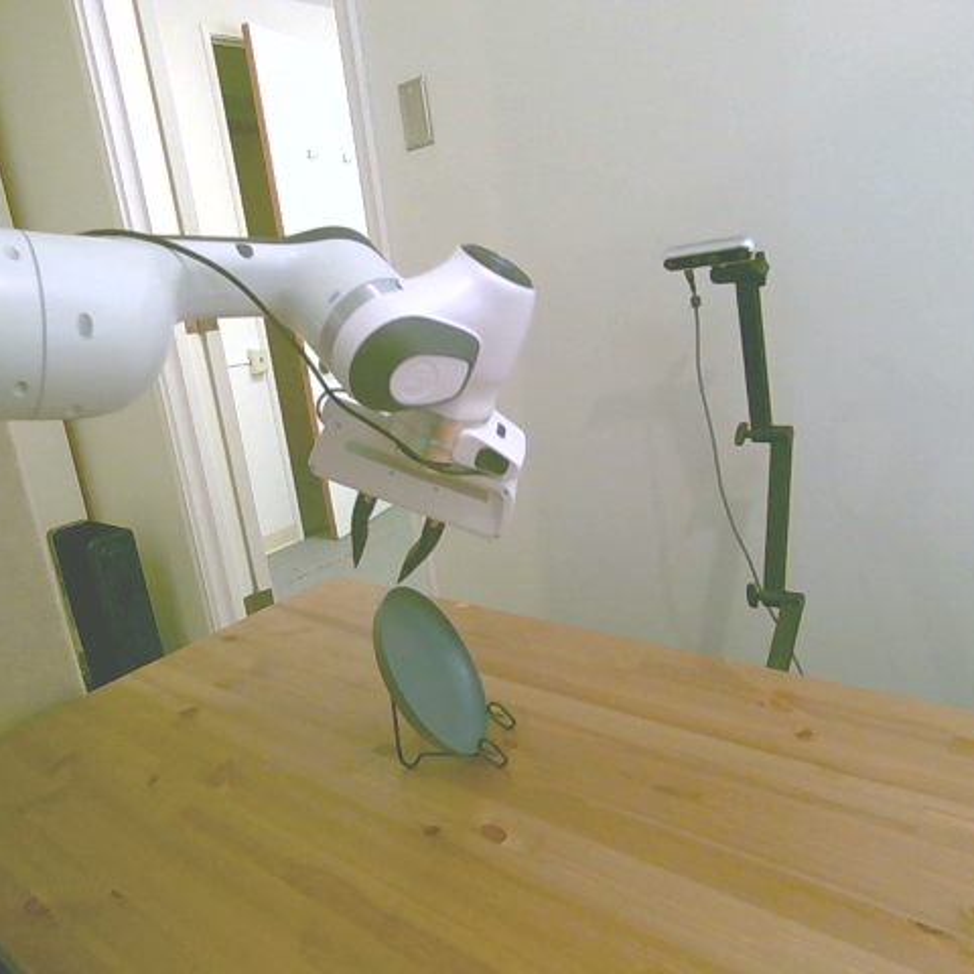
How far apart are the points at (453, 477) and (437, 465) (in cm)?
2.6
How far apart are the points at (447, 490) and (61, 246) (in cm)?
39.6
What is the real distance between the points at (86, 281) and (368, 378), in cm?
20.7
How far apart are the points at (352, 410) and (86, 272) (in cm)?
31.2
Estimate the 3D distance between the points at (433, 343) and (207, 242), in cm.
17.9
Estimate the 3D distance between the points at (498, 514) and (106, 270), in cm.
41.3
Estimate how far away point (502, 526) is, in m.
0.757
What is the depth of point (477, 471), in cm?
72.1
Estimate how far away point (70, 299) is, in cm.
42.9
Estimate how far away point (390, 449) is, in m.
0.736
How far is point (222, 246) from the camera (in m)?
0.587
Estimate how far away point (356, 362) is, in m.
0.582
